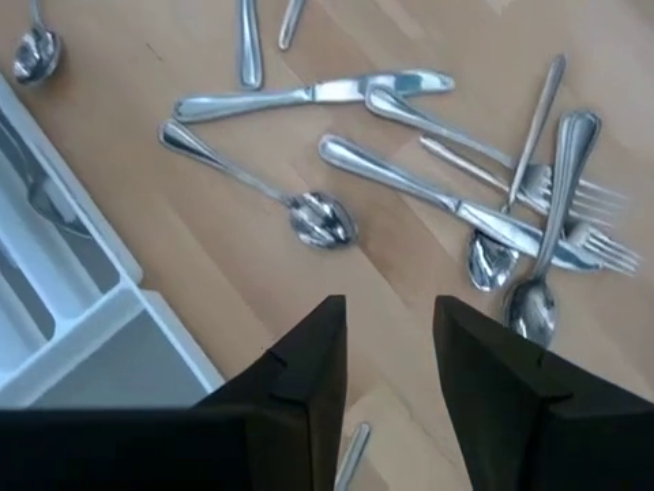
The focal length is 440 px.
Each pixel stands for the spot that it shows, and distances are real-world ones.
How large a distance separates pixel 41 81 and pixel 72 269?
15.8cm

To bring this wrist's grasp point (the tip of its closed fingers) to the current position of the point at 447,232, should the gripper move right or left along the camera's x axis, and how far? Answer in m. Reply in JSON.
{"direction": "right", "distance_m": 0.073}

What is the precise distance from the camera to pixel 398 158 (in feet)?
1.08

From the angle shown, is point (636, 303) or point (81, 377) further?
point (81, 377)

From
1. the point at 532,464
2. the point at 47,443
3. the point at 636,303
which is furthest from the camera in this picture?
the point at 636,303

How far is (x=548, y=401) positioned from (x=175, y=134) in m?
0.35

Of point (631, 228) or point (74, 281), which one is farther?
point (74, 281)

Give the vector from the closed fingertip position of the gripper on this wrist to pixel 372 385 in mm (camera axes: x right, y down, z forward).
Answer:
(18, 83, 215)

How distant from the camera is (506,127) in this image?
319 millimetres

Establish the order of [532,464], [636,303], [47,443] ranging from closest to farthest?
[47,443], [532,464], [636,303]

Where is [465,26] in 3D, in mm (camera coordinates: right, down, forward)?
(103, -163, 327)

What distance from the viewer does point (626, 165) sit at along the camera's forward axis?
12.03 inches

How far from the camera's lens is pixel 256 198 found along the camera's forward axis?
344mm

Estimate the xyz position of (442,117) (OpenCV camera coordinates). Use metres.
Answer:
(0.085, -0.094, 0.326)

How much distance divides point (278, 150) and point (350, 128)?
57 millimetres

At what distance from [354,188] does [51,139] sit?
25.4cm

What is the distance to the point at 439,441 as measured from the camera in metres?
0.32

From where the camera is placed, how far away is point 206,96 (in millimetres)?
354

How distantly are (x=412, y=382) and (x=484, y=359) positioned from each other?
257 millimetres

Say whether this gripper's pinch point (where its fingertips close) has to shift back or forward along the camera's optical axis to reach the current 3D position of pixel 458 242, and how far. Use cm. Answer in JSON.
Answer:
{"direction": "forward", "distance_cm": 21.1}

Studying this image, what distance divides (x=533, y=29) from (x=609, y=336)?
0.23 metres

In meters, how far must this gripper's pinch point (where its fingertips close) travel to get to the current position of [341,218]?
0.21

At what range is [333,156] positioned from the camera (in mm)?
335

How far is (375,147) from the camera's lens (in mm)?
332

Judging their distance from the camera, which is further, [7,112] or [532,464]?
[7,112]

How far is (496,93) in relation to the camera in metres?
0.32

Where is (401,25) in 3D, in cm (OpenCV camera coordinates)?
(5.6, -16.6, 33.4)
